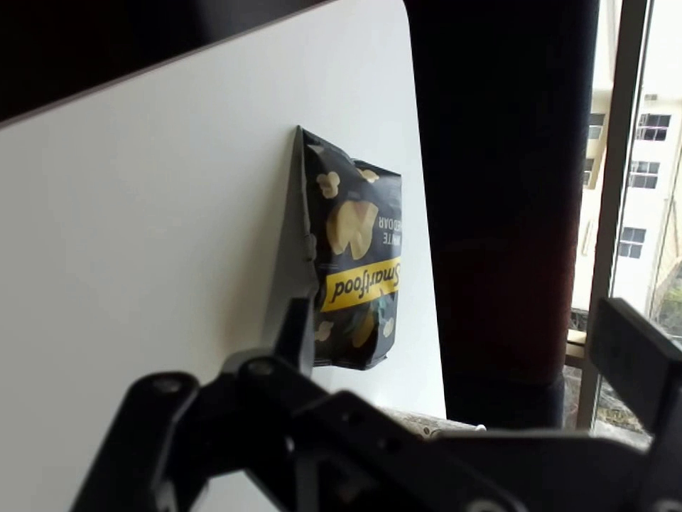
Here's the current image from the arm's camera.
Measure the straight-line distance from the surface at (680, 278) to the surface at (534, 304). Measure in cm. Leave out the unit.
70.3
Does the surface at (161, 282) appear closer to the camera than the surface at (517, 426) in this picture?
Yes
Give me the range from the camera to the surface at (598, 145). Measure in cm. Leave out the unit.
103.1
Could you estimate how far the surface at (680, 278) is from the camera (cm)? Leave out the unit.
148.8
